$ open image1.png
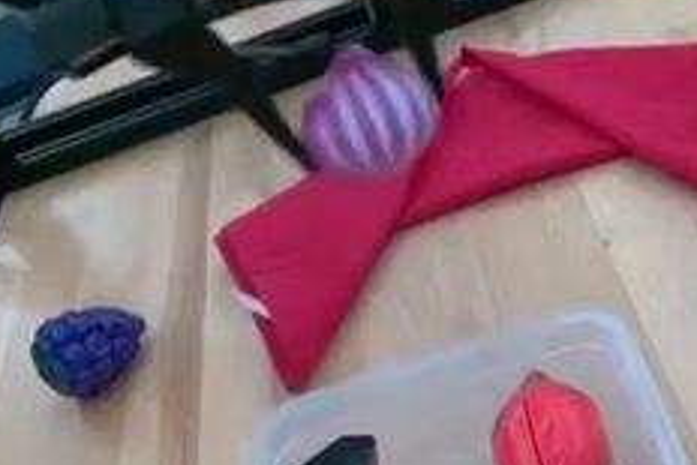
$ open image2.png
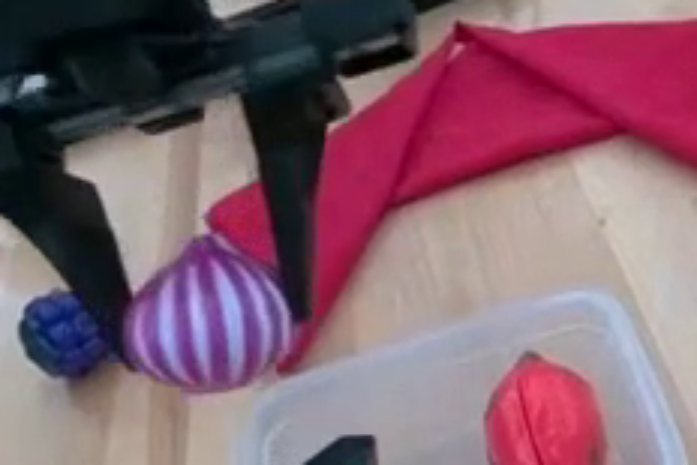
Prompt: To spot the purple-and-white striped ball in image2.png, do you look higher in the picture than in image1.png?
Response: no

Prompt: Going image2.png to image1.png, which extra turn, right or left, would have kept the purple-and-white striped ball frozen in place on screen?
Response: right

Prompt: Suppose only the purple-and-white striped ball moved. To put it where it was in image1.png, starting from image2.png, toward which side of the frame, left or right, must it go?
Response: right

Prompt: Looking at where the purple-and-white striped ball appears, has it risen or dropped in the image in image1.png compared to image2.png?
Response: risen

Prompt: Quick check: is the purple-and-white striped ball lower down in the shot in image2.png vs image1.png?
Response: yes

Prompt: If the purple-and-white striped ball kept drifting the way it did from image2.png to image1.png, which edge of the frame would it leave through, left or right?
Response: right

